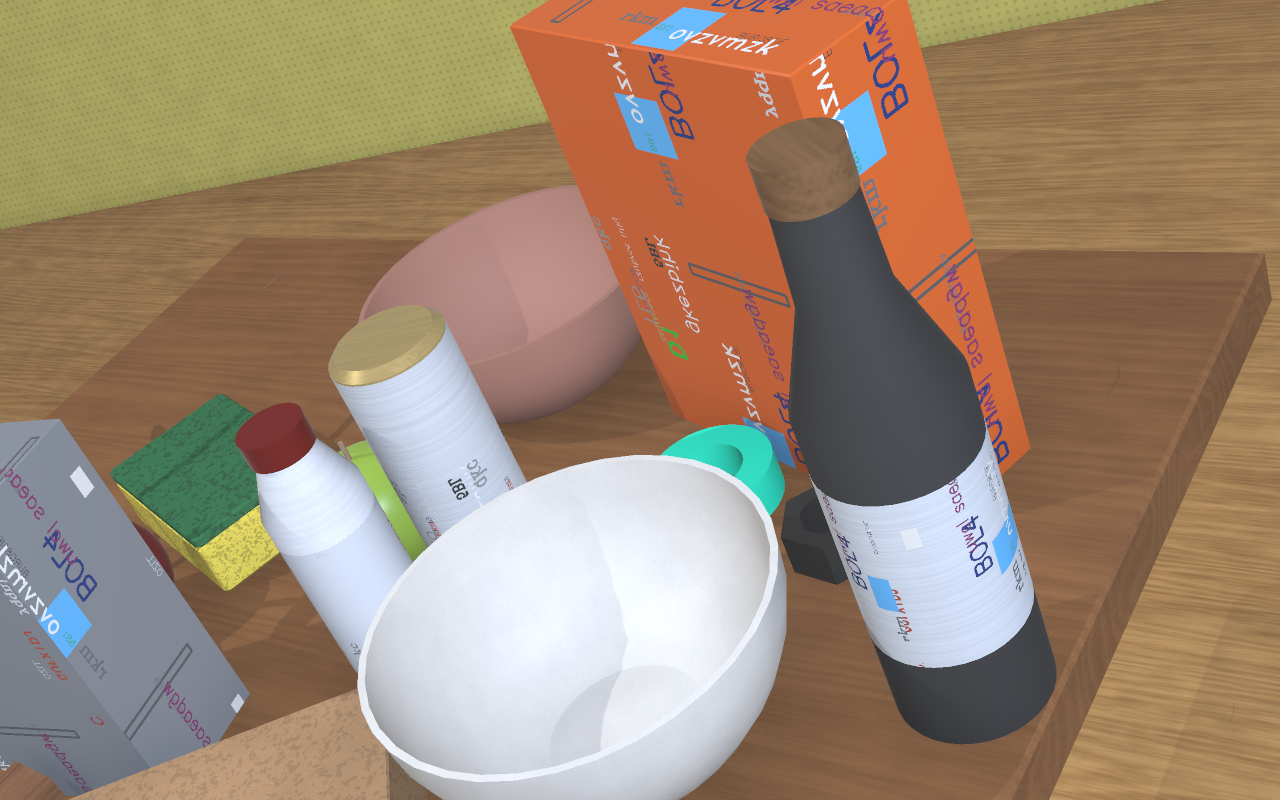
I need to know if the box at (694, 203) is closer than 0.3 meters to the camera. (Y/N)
N
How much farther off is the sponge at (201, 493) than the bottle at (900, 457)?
0.323 meters
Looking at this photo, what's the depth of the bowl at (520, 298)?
0.912 meters
